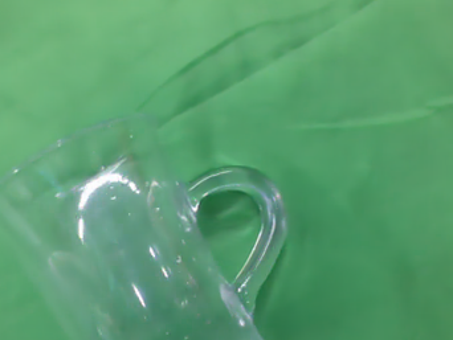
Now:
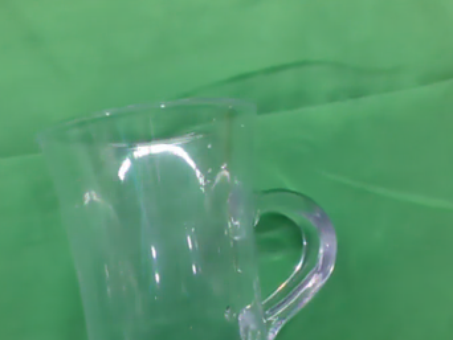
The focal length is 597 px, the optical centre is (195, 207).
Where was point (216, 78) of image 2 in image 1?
[170, 76]
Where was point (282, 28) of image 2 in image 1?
[213, 12]
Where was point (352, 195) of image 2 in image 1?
[326, 134]
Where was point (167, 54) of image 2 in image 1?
[122, 72]
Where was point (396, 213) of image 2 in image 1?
[373, 136]
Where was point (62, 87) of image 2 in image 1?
[44, 132]
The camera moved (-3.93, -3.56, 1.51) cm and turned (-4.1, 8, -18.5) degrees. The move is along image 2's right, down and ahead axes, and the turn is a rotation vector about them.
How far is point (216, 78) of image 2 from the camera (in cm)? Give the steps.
Same point in image 1: (170, 76)
Lens distortion: small
Without the rotation = (170, 76) rotated by (4.1, -8, 18.5) degrees = (137, 15)
Disparity in x = 137 − 216 = -79 px
Pixels from centre = 137 − 195 = -58 px
Depth = (focal length × move right − pixels from centre × move ahead) / disparity = (597 × (-3.93) − (-58) × 1.51) / (-79) = (-2346.21 − (-87.58)) / (-79) = -2258.63 / (-79) = 28.6 cm
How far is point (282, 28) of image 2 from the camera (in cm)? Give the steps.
Same point in image 1: (213, 12)
Lens distortion: small
Without the rotation = (213, 12) rotated by (4.1, -8, 18.5) degrees = (200, -33)
Disparity in x = 200 − 282 = -82 px
Pixels from centre = 200 − 195 = 5 px
Depth = (focal length × move right − pixels from centre × move ahead) / disparity = (597 × (-3.93) − 5 × 1.51) / (-82) = (-2346.21 − 7.55) / (-82) = -2353.76 / (-82) = 28.7 cm
